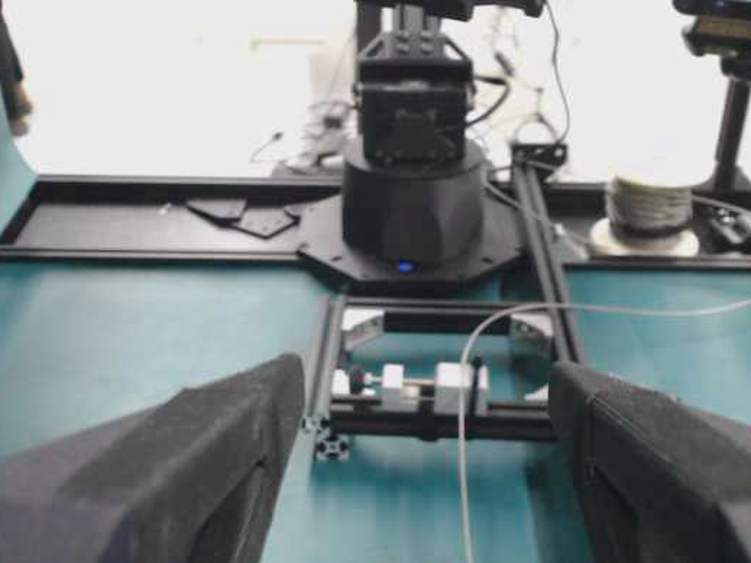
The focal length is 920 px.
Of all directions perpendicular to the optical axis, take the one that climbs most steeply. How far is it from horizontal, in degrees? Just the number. 62
